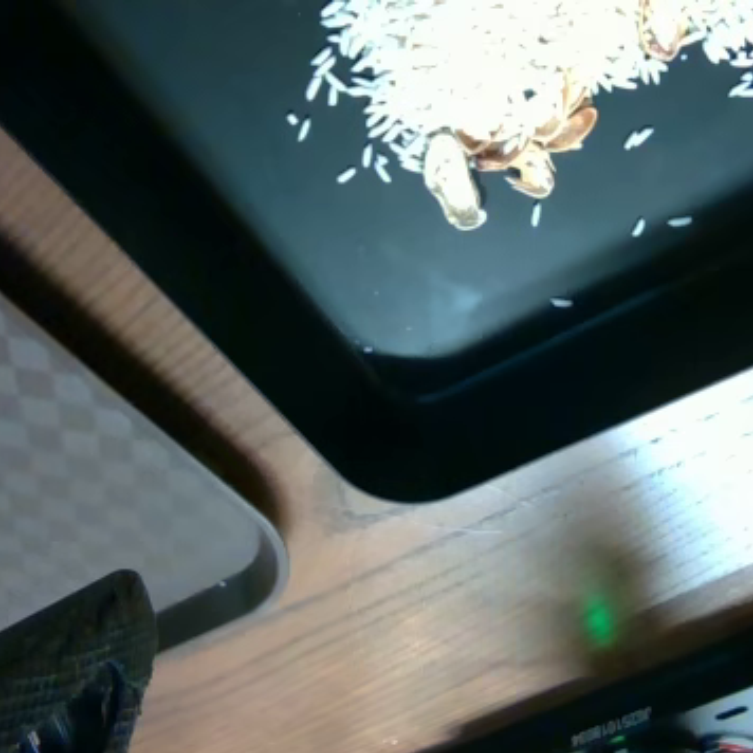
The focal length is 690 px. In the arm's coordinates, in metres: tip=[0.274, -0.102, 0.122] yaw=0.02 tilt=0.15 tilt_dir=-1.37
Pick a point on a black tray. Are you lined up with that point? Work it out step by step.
Black tray: pixel (316, 267)
Where the gripper would land: (466, 251)
Offset right in the image ~ -0.045 m
Offset up in the image ~ -0.006 m
Image right, in the arm's axes = (cos(yaw), sin(yaw)) = (cos(0.02), sin(0.02)) = (1.000, 0.020)
Image up, in the arm's axes = (-sin(yaw), cos(yaw)) = (-0.020, 1.000)
Move = offset right * image right + offset up * image up = -0.045 * (1.000, 0.020) + (-0.006) * (-0.020, 1.000) = (-0.045, -0.007) m
Goal = tip + move = (0.274, -0.102) + (-0.045, -0.007) = (0.229, -0.109) m
Length of the move = sqrt((-0.045)**2 + (-0.007)**2) = 0.046 m
Lined up (within 0.02 m)? 0.046 >= 0.02, so no
